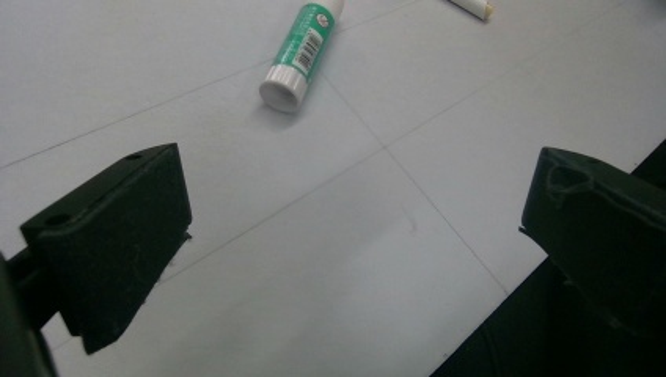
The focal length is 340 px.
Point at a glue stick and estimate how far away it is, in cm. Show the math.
Pixel: (289, 76)
Edge pixels: (285, 42), (319, 59)
Size in the image = √((319 − 285)² + (59 − 42)²) = 38 px
Physical size ≈ 2.2 cm
Distance = focal length × physical size / size in the image = 340 × 2.2 / 38 = 19.7 cm
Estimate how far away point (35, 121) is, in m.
0.179
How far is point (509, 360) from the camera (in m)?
0.170
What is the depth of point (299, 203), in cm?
18.5
